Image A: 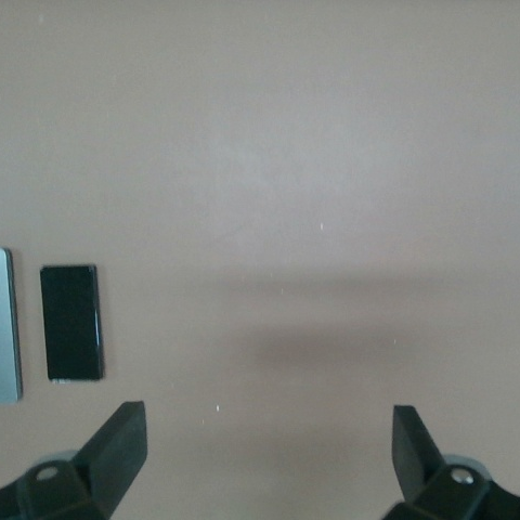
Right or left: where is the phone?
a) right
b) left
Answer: b
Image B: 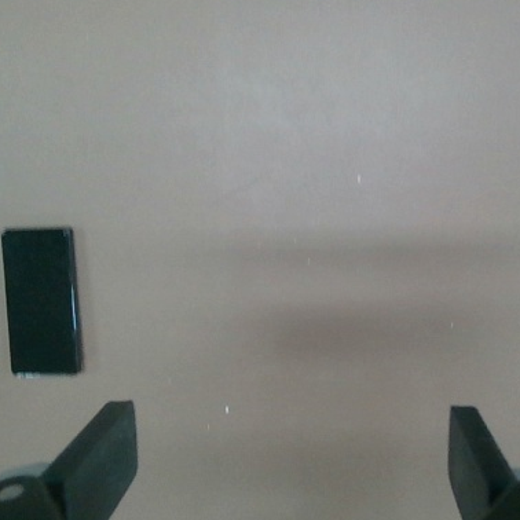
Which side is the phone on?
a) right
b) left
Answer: b
